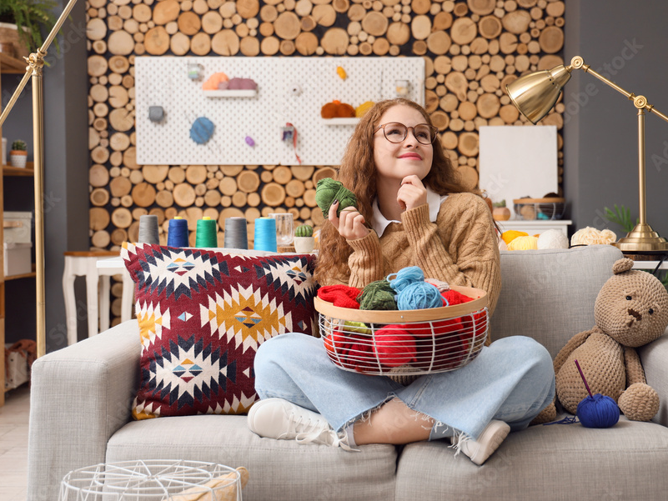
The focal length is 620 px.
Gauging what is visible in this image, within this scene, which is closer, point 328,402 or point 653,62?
point 328,402

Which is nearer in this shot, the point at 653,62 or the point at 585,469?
the point at 585,469

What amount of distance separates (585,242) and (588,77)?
5.82ft

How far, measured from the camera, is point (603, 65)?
3595 millimetres

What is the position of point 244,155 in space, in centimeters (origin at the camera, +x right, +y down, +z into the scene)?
(-59, -63, 415)

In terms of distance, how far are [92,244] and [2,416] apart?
148cm

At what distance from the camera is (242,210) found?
419 cm

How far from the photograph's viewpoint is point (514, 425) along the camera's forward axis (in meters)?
1.35

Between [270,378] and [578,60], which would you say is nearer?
[270,378]

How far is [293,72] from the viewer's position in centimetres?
410

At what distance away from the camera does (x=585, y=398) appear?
141 centimetres

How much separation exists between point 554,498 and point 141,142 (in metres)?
3.59

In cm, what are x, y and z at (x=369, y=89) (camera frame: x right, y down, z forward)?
(24, -105, 408)

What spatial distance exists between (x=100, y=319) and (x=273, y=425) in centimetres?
276

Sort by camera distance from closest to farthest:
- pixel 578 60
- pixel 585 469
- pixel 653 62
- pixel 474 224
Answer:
1. pixel 585 469
2. pixel 474 224
3. pixel 578 60
4. pixel 653 62

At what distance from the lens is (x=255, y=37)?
413 cm

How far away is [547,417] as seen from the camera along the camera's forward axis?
1440mm

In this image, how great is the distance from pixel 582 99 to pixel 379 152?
2405 mm

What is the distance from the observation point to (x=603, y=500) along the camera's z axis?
4.01 ft

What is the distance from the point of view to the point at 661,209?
356 centimetres

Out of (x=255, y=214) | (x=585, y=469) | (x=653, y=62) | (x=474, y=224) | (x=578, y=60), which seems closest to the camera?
(x=585, y=469)

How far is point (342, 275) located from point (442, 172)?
0.47 m

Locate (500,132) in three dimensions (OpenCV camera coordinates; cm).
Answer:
(109, -77, 403)
